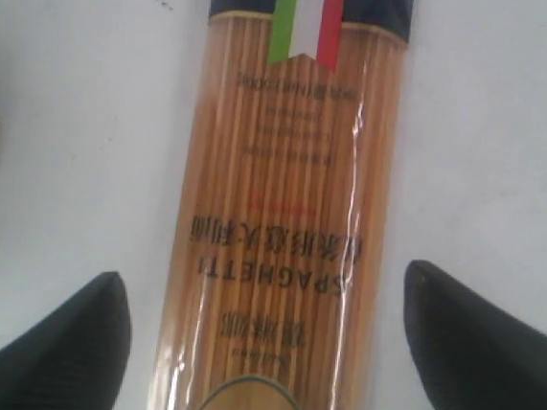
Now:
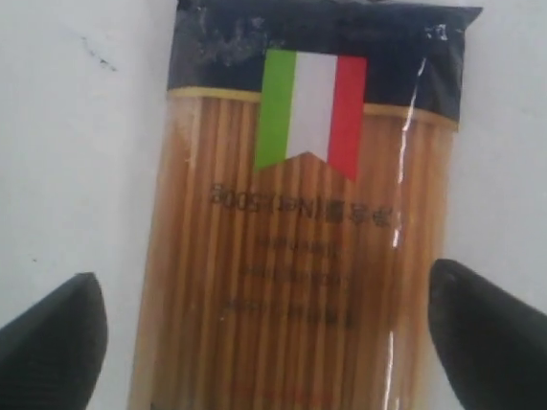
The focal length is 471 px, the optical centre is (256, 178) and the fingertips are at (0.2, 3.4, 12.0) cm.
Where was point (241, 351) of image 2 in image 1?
[255, 178]
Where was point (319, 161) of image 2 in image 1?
[311, 59]
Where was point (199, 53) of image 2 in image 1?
out of view
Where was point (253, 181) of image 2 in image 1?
[266, 72]
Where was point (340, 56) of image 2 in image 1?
out of view
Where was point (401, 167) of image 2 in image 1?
[366, 63]
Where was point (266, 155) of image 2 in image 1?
[275, 54]
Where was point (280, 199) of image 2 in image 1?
[284, 84]
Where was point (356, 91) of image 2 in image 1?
[337, 13]
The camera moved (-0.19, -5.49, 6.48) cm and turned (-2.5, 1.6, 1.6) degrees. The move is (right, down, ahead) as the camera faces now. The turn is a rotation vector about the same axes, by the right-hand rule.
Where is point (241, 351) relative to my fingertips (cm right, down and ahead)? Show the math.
Match in image 1: (255, 178)
Lens distortion: small
With the camera's turn undone = (255, 178) rotated by (2.5, -1.6, -1.6) degrees = (242, 158)
Shift in y = 158 − 351 = -193 px
Pixels from centre = 158 − 178 = -20 px
Depth = (focal length × move down − pixels from centre × move ahead) ÷ shift = (471 × (-5.49) − (-20) × 6.48) ÷ (-193) = (-2585.79 − (-129.6)) ÷ (-193) = -2456.19 ÷ (-193) = 12.7 cm
Right of the camera = (x − centre x) × depth ÷ focal length = (241 − 256) × 12.7 ÷ 471 = -0.4 cm
Down from the camera = (y − centre y) × depth ÷ focal length = (351 − 178) × 12.7 ÷ 471 = 4.7 cm
Offset = (right, down, depth) − fingertips = (-0.4, 4.7, 12.7) − (0.2, 3.4, 12.0) = (-0.6, 1.3, 0.7) cm
Between the fingers? maybe
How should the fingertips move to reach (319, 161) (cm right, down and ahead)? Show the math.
Match in image 1: (311, 59)
Lens distortion: small
With the camera's turn undone = (311, 59) rotated by (2.5, -1.6, -1.6) degrees = (295, 36)
Shift in y = 36 − 161 = -125 px
Pixels from centre = 36 − 178 = -142 px
Depth = (focal length × move down − pixels from centre × move ahead) ÷ shift = (471 × (-5.49) − (-142) × 6.48) ÷ (-125) = (-2585.79 − (-920.16)) ÷ (-125) = -1665.63 ÷ (-125) = 13.3 cm
Right of the camera = (x − centre x) × depth ÷ focal length = (319 − 256) × 13.3 ÷ 471 = 1.8 cm
Down from the camera = (y − centre y) × depth ÷ focal length = (161 − 178) × 13.3 ÷ 471 = -0.5 cm
Offset = (right, down, depth) − fingertips = (1.8, -0.5, 13.3) − (0.2, 3.4, 12.0) = (1.6, -3.9, 1.3) cm
Between the fingers? no
